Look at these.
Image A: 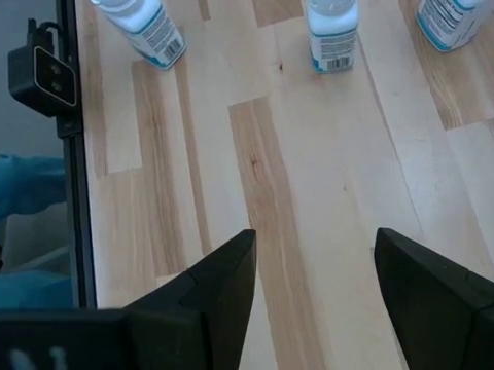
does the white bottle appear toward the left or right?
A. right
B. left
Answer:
A.
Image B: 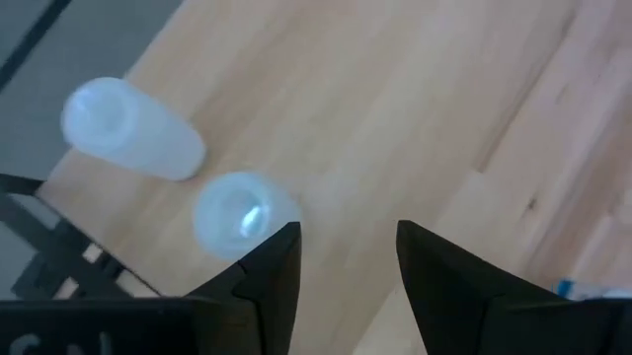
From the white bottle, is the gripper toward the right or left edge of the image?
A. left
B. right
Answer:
B.
